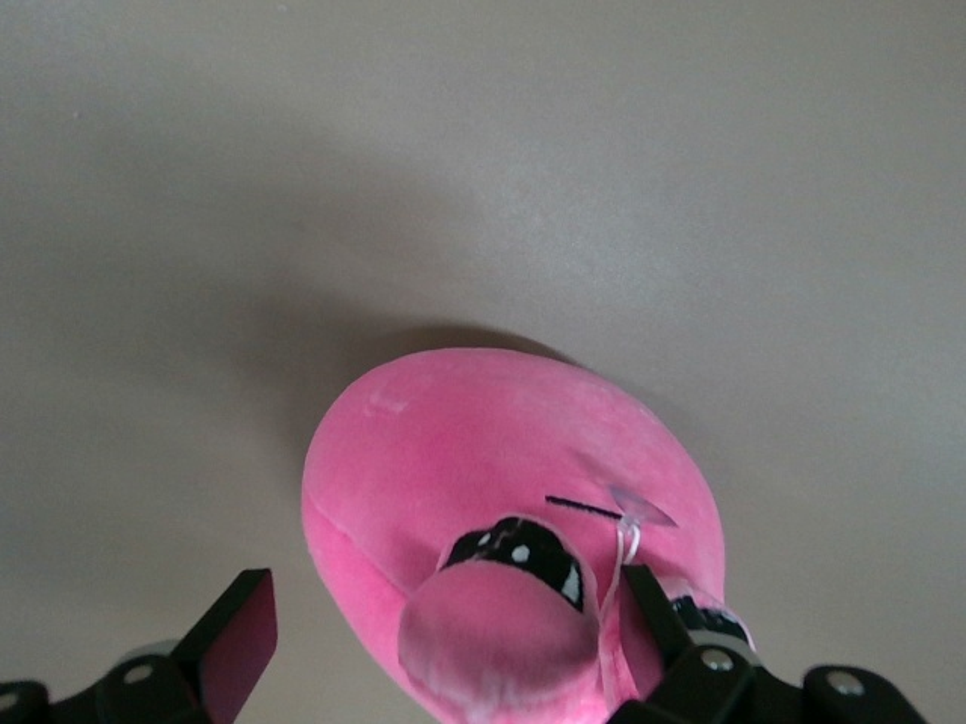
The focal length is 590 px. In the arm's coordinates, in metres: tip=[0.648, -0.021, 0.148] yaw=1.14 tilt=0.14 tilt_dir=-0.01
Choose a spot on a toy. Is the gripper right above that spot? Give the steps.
Toy: at (485, 486)
Where the gripper would land: (448, 576)
Offset right in the image ≈ 0.013 m
Offset up in the image ≈ 0.016 m
Image right, in the arm's axes = (cos(yaw), sin(yaw)) = (cos(1.14), sin(1.14)) = (0.418, 0.909)
Image up, in the arm's axes = (-sin(yaw), cos(yaw)) = (-0.909, 0.418)
Move = offset right * image right + offset up * image up = 0.013 * (0.418, 0.909) + 0.016 * (-0.909, 0.418) = (-0.009, 0.019) m
New position = tip + move = (0.648, -0.021) + (-0.009, 0.019) = (0.639, -0.002) m
Distance to move = sqrt((-0.009)^2 + 0.019^2) = 0.021 m
Lined up (within 0.02 m)? 0.021 >= 0.02, so no
